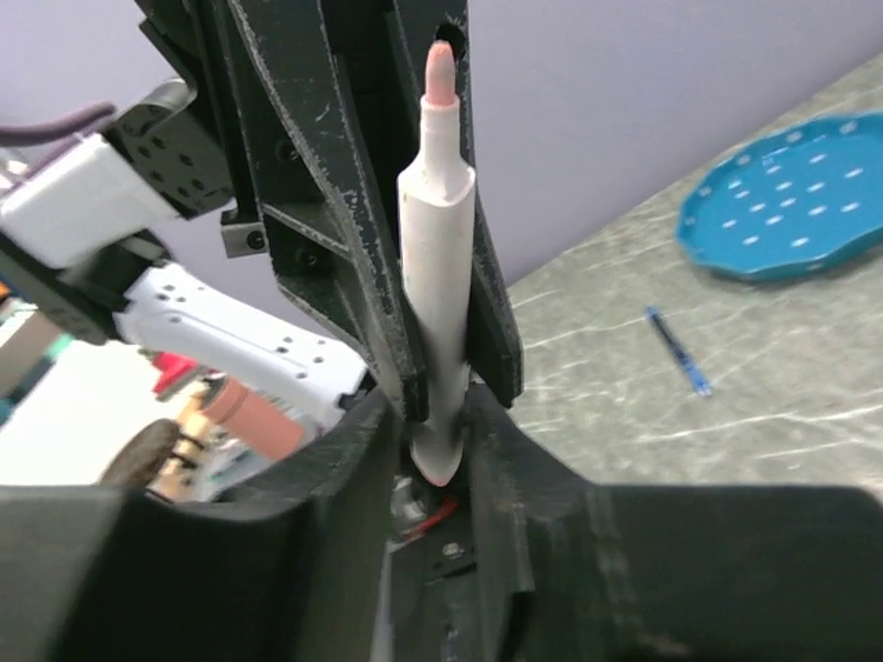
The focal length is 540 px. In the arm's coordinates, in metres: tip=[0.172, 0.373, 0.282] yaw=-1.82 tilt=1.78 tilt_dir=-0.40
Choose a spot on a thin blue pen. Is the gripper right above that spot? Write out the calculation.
Thin blue pen: pixel (679, 352)
Going straight down, the gripper lands at: (432, 395)
Gap right in the image ≈ 0.048 m
Gap up in the image ≈ 0.251 m
Image right, in the arm's axes = (cos(yaw), sin(yaw)) = (cos(-1.82), sin(-1.82)) = (-0.247, -0.969)
Image up, in the arm's axes = (-sin(yaw), cos(yaw)) = (0.969, -0.247)
Move = gap right × image right + gap up × image up = 0.048 × (-0.247, -0.969) + 0.251 × (0.969, -0.247) = (0.231, -0.109) m
New position = tip + move = (0.172, 0.373) + (0.231, -0.109) = (0.403, 0.264) m
Distance to move = √(0.231² + (-0.109)²) = 0.255 m
Lined up (within 0.02 m)? 0.255 ≥ 0.02, so no
